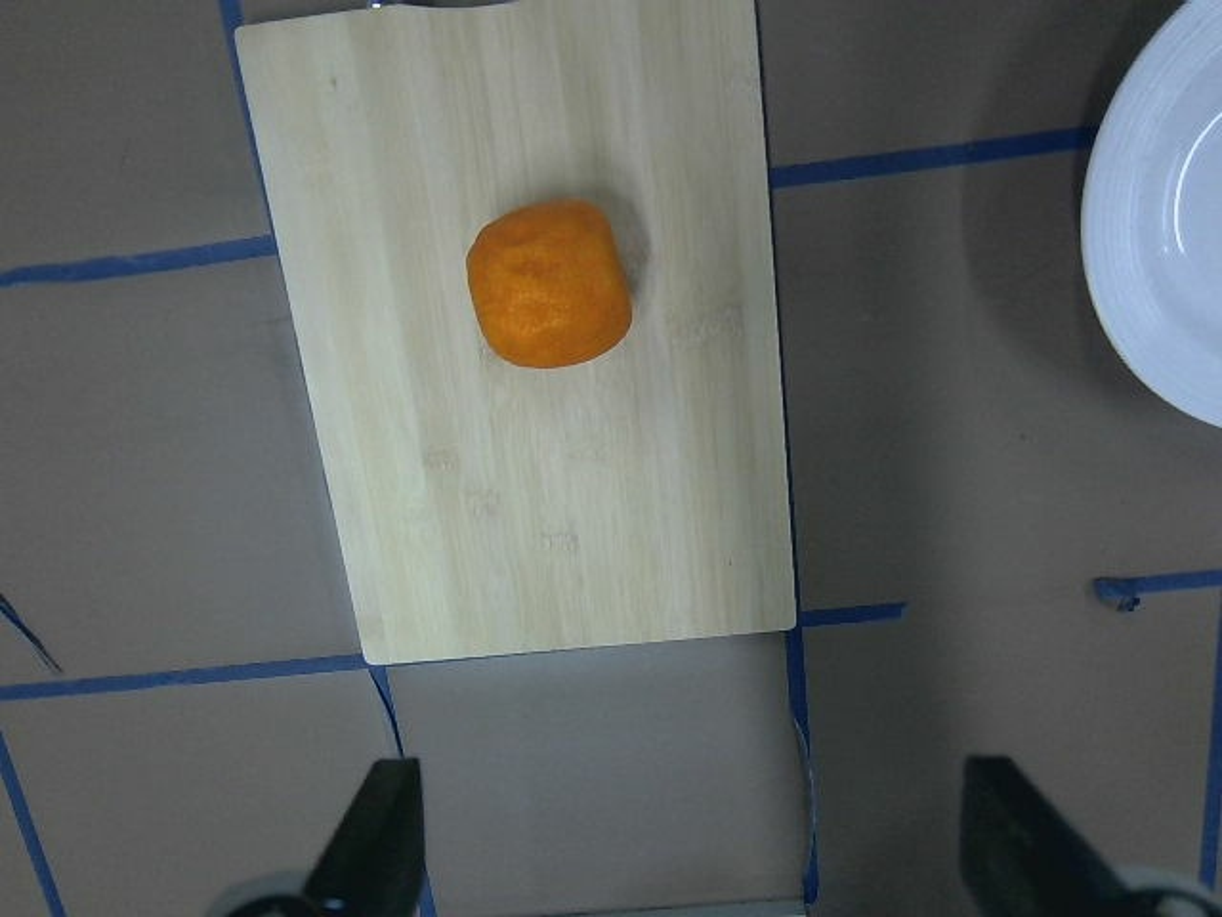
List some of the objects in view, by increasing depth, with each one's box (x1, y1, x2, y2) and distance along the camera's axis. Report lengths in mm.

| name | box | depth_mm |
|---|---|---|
| orange plush fruit | [466, 199, 632, 369] | 369 |
| white plate | [1083, 0, 1222, 426] | 411 |
| wooden cutting board | [237, 0, 796, 663] | 469 |

